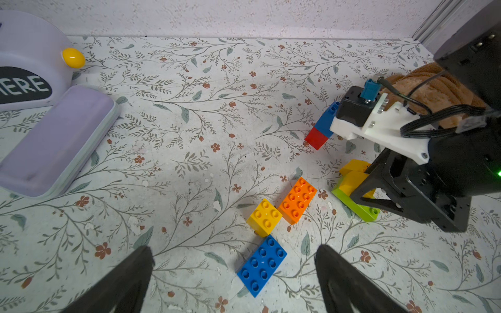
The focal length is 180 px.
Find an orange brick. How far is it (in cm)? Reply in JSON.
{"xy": [298, 199], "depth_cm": 26.2}
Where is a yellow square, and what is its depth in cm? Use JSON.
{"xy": [263, 220], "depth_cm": 23.0}
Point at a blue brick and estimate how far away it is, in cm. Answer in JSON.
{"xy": [260, 268], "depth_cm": 21.9}
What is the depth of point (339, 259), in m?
0.079
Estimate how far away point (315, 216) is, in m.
0.269
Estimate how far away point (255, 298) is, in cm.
21.7
